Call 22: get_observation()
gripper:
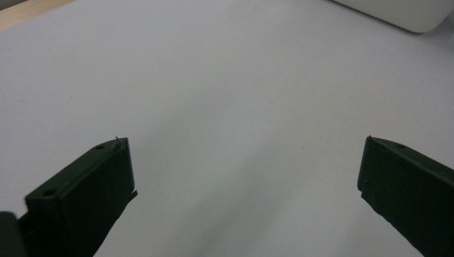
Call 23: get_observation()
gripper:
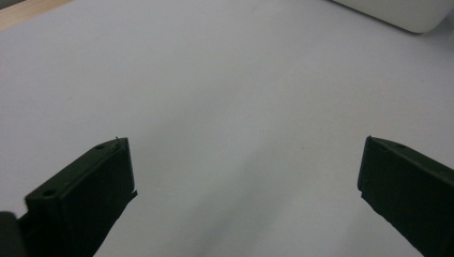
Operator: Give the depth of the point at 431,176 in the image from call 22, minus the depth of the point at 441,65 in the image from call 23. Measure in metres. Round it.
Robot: -0.19 m.
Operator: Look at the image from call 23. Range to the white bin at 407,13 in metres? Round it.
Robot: Around 0.26 m.
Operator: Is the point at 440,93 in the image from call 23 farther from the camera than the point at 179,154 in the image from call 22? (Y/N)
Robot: Y.
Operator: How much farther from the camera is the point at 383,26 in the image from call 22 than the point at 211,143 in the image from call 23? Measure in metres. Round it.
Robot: 0.09 m.
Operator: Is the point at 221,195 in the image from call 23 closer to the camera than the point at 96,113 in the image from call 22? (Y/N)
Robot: Y.
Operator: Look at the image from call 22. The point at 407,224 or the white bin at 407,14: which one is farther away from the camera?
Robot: The white bin at 407,14.
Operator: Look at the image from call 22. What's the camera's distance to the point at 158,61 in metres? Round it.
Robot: Around 0.26 m.
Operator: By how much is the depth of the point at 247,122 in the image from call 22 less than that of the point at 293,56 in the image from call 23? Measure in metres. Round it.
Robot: 0.05 m.
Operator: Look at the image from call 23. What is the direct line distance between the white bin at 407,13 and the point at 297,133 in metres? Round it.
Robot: Around 0.21 m.
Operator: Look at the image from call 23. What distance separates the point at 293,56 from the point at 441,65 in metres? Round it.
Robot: Around 0.16 m.
